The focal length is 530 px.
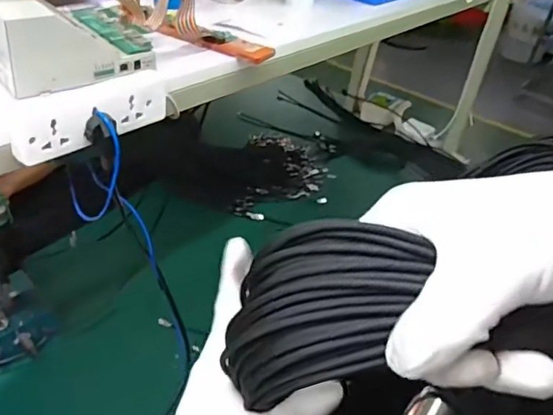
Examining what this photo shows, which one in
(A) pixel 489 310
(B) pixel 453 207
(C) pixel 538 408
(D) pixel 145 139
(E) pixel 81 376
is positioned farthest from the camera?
(D) pixel 145 139

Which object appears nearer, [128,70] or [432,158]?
[128,70]

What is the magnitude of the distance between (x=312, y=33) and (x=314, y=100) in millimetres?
771

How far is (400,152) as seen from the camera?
150.4 centimetres

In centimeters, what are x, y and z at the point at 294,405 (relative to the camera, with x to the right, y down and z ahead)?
(1.0, 11.9, 33.1)

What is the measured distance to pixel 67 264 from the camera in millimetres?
937

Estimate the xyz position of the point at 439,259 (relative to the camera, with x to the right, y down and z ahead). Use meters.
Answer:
(0.064, 0.020, 0.222)

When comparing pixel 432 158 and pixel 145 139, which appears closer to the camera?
pixel 145 139

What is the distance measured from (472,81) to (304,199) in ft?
1.880

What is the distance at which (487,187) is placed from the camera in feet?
0.765

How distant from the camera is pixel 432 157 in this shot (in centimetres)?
147.5

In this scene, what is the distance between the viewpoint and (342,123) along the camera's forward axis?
1.616 m

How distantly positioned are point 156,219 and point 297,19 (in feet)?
1.426

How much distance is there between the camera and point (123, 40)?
0.581 m

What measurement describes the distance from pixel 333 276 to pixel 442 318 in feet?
0.153

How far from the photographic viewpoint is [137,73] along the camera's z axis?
22.00 inches

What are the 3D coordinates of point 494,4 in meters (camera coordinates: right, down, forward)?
(0.517, -0.487, 1.290)

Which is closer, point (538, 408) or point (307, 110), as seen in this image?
point (538, 408)

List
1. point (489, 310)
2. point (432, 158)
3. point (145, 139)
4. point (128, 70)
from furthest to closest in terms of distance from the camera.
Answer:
point (432, 158)
point (145, 139)
point (128, 70)
point (489, 310)

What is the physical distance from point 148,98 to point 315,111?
46.00 inches

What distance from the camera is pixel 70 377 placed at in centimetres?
88.2

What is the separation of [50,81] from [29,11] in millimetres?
71

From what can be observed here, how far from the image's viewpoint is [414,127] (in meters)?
1.590
